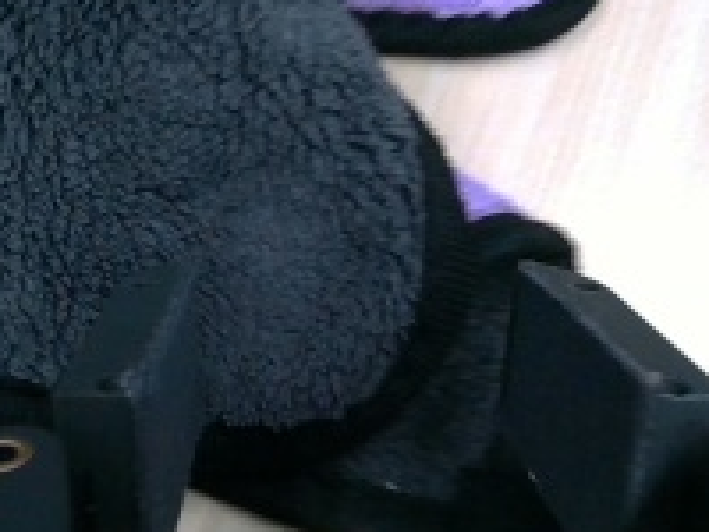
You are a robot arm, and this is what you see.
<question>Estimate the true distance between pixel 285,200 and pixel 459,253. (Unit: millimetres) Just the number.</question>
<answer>26</answer>
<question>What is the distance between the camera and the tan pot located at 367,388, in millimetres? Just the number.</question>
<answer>Not in view.</answer>
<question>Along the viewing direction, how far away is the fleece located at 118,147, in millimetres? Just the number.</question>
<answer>109</answer>
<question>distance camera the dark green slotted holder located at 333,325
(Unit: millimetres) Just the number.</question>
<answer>Not in frame.</answer>
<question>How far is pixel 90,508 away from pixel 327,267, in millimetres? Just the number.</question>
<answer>53</answer>
